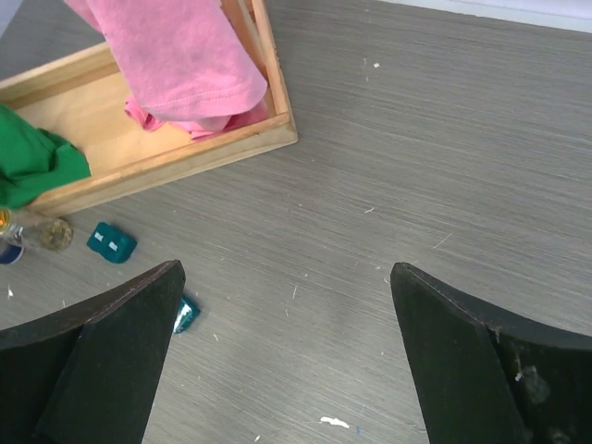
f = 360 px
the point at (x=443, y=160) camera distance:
447 millimetres
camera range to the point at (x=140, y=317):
110 millimetres
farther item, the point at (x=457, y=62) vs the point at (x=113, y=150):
the point at (x=113, y=150)
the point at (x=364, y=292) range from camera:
428 millimetres
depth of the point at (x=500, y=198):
422 millimetres
